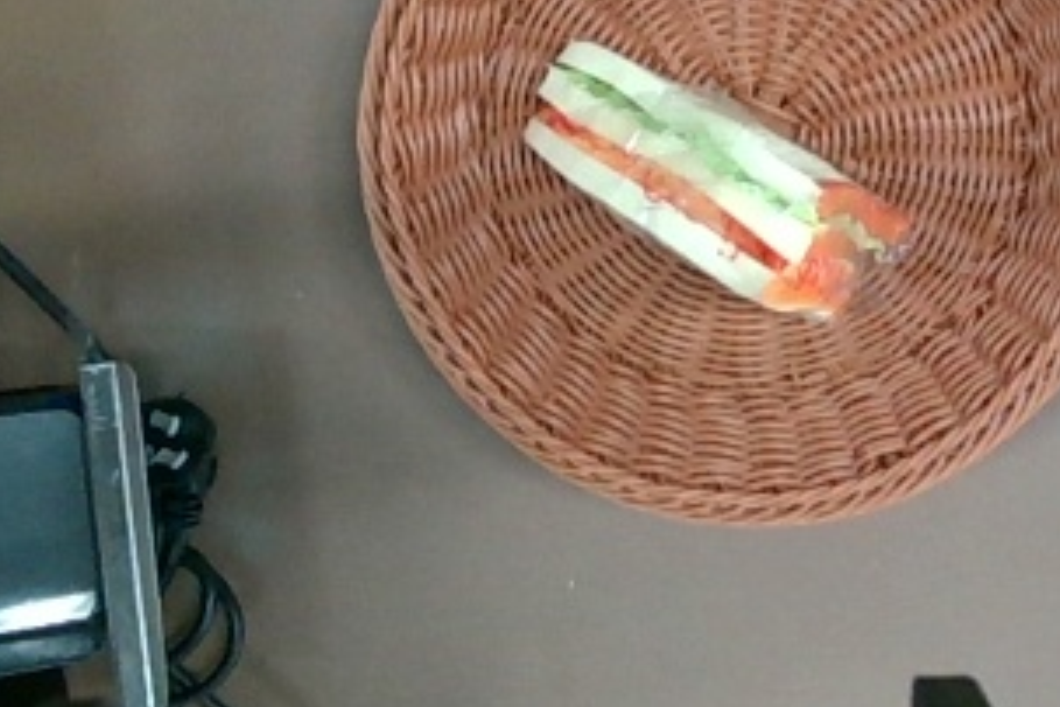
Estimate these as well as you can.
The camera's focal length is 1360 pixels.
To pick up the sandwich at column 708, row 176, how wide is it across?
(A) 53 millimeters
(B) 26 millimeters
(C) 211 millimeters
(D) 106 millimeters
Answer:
A
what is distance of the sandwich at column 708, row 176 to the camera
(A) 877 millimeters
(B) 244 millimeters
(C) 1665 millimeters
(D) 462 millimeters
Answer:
D
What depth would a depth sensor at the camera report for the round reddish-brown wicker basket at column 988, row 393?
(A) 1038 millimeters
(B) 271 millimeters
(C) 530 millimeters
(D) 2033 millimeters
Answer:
C
